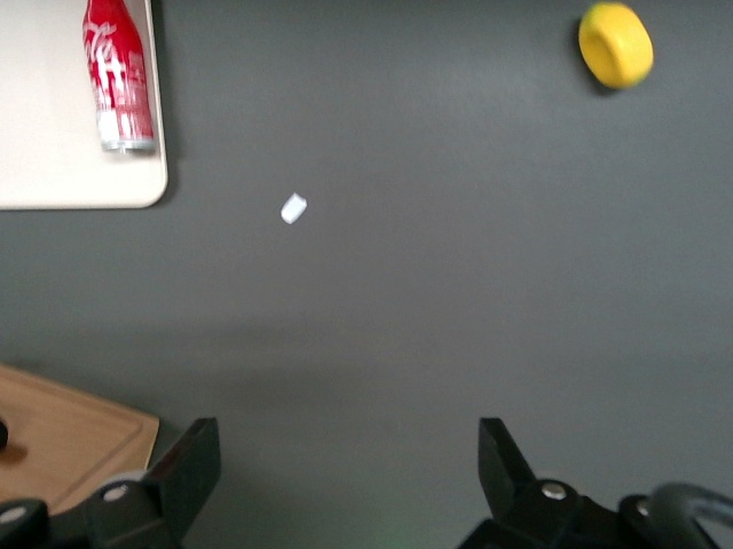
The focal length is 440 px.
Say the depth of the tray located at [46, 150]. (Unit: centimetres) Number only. 49.2
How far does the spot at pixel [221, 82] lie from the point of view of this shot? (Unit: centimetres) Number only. 48.0
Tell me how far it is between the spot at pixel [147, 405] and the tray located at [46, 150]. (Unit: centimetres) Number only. 31.9
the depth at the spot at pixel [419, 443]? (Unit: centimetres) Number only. 54.4
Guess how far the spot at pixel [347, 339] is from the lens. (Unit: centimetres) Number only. 52.3
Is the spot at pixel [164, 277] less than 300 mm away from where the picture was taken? no
